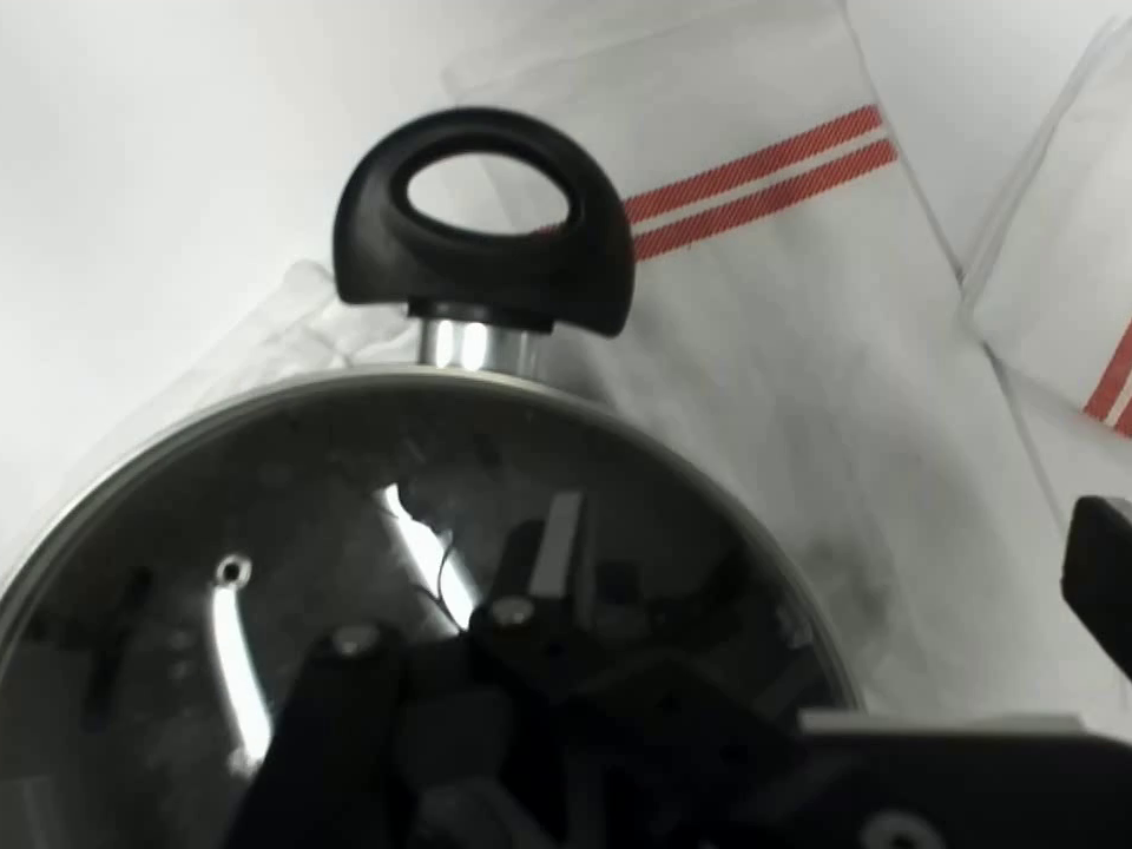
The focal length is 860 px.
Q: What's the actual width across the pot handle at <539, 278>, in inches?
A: 3.0 inches, roughly.
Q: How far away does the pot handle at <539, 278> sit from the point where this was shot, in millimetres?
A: About 232 millimetres from the camera.
